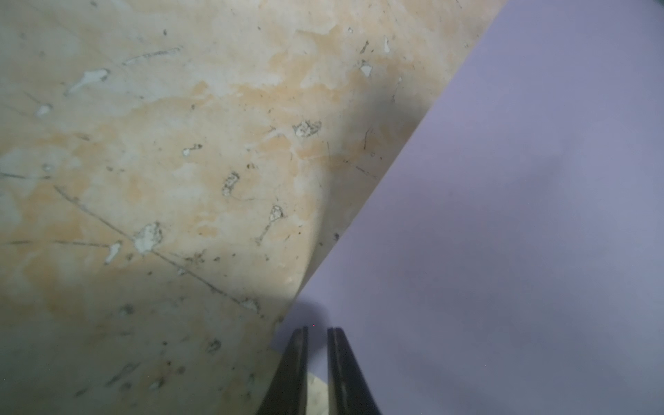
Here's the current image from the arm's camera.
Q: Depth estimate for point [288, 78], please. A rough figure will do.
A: Roughly 11cm.
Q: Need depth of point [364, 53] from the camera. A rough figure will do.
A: 13cm from the camera.
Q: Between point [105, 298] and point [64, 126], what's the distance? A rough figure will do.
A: Straight line: 6cm.
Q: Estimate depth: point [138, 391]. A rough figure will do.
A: Roughly 8cm.
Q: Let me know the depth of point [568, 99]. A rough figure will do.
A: Estimated at 8cm.
